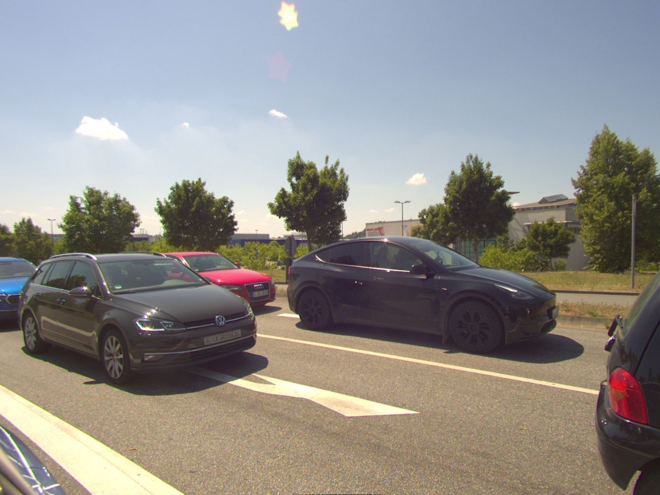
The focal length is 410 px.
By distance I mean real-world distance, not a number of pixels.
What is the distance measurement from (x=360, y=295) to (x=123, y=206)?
42.1 meters

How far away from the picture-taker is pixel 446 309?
5.74m

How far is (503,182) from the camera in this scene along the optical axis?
29260 mm

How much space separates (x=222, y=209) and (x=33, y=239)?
118 feet

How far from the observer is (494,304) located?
5439 mm

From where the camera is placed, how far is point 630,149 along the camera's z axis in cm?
2261

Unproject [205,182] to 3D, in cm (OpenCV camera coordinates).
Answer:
(-1200, -610, 4022)

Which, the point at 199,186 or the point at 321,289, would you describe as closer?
the point at 321,289

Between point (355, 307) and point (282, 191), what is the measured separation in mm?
22958

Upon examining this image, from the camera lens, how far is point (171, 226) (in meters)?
38.9

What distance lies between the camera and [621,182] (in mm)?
21662

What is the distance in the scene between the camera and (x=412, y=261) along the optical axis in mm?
7371

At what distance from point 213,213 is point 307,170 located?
1194cm

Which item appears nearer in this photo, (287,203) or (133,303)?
(133,303)

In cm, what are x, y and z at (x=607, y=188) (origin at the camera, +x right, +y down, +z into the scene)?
(1543, -317, 2235)

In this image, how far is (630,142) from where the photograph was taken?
2344 cm

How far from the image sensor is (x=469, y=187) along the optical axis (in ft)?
94.1

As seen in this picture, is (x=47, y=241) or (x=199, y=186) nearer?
(x=199, y=186)

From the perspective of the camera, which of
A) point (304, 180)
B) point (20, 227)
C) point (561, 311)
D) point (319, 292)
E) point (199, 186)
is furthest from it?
point (20, 227)

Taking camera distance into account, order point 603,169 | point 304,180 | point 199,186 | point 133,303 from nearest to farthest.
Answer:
point 133,303 < point 603,169 < point 304,180 < point 199,186

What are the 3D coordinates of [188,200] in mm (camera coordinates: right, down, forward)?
(-12829, -4148, 37951)

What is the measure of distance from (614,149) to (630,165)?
1203 millimetres

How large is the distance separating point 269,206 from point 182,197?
12157mm
